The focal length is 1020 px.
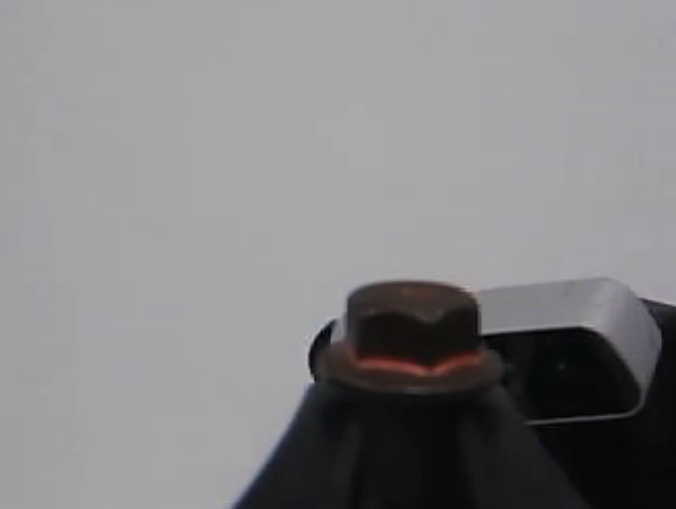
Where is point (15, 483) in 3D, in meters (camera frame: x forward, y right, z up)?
(0.747, -0.225, -0.159)

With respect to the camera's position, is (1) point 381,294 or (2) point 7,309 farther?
(2) point 7,309

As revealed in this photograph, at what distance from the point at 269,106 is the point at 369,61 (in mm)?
72

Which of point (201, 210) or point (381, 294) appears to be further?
point (201, 210)

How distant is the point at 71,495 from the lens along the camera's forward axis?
0.74m

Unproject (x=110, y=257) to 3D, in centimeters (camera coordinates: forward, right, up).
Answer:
(70.5, -15.4, -0.1)

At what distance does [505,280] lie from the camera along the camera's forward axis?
677mm

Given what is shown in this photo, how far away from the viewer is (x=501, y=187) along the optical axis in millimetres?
666

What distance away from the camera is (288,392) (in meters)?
0.71

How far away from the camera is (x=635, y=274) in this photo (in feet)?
2.20

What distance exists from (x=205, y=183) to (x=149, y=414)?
0.553 feet

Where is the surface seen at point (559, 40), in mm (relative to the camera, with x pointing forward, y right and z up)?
(642, 142, 137)

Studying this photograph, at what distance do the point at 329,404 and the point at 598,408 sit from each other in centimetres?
14.3

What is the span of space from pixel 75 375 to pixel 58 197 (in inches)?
4.91

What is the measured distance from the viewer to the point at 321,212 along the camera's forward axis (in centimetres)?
68.2

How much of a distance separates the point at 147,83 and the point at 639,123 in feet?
1.06

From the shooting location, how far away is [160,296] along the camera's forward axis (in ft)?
2.32

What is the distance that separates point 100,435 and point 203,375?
8.6 cm

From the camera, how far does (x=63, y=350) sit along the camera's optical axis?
2.372 feet

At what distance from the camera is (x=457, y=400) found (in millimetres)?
106
